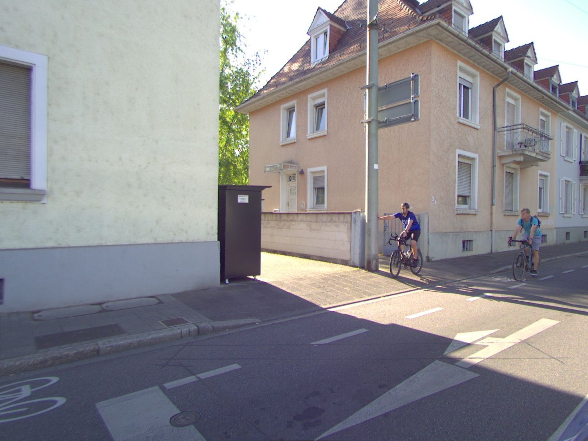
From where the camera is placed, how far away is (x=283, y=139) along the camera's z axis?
1825 cm

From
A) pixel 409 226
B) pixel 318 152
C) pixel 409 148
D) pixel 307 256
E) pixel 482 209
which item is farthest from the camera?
pixel 318 152

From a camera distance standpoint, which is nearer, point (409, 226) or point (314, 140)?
point (409, 226)

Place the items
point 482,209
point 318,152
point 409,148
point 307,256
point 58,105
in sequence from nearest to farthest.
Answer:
point 58,105, point 307,256, point 409,148, point 482,209, point 318,152

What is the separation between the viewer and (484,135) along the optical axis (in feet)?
46.5

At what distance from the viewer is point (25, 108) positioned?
554cm

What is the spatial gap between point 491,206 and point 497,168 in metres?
1.54

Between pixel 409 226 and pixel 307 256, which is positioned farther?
pixel 307 256

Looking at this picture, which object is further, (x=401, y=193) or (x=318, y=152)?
(x=318, y=152)

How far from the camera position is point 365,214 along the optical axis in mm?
9877

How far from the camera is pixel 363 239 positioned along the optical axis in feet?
32.3

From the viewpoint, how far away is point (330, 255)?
10.7m

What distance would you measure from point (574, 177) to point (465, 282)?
18.6 meters

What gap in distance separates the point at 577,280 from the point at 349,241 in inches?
222

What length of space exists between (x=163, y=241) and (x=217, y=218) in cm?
112

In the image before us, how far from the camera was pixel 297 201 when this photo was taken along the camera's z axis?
1766cm

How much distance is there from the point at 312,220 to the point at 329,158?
16.9 ft

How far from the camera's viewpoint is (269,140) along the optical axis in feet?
63.8

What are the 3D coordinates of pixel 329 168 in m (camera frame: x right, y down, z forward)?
(1.56, -2.19, 15.73)

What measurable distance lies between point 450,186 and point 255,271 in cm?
827

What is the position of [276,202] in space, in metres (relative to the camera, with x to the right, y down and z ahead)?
(-0.92, -0.92, 19.01)

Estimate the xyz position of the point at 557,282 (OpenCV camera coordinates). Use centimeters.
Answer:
(631, 144, 850)

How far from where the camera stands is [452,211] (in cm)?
1277
